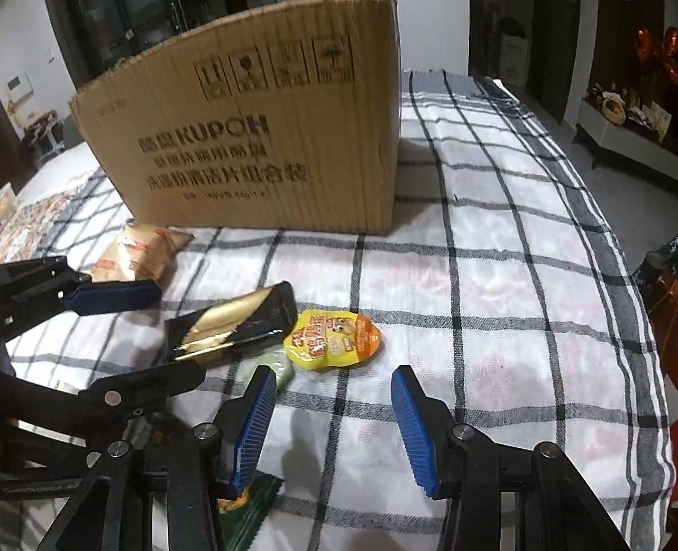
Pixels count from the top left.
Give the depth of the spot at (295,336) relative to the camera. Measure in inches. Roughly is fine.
6in
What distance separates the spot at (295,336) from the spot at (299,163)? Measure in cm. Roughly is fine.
10cm
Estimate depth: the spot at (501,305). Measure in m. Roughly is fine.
0.16m
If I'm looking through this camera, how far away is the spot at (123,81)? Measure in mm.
124mm
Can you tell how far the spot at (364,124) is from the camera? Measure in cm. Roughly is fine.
14cm
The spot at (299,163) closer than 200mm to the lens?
yes
